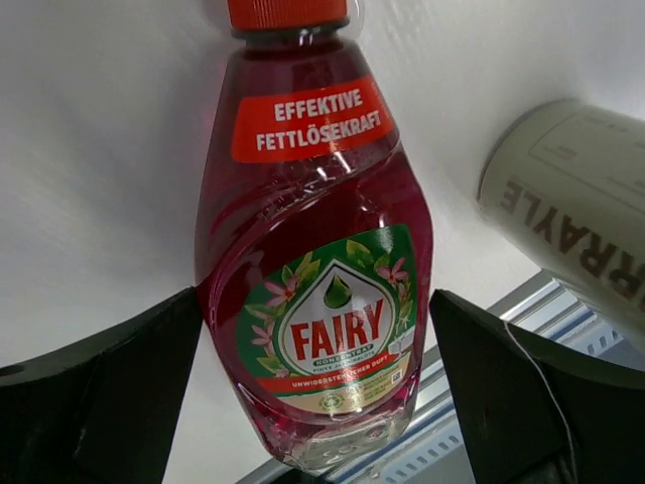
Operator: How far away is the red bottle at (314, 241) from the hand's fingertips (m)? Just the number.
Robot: 0.037
